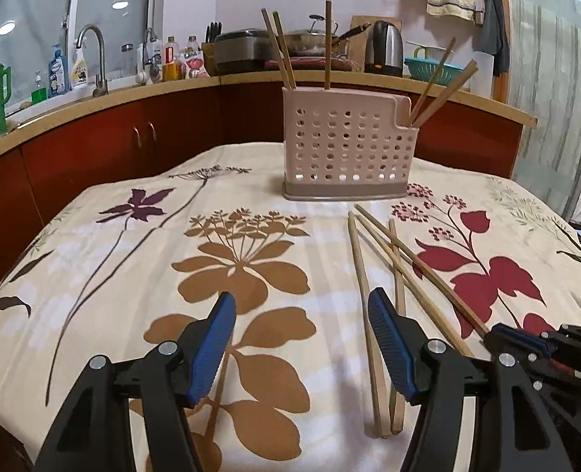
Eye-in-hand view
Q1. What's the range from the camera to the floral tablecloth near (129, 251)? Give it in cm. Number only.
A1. 25.5

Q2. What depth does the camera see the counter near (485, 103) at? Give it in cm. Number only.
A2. 50.5

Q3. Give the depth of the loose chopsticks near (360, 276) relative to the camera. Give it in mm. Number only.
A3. 224

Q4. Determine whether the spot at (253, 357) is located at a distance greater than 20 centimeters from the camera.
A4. Nope.

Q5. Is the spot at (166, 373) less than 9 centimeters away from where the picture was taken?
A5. Yep.

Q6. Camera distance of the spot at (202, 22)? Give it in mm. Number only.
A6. 1192

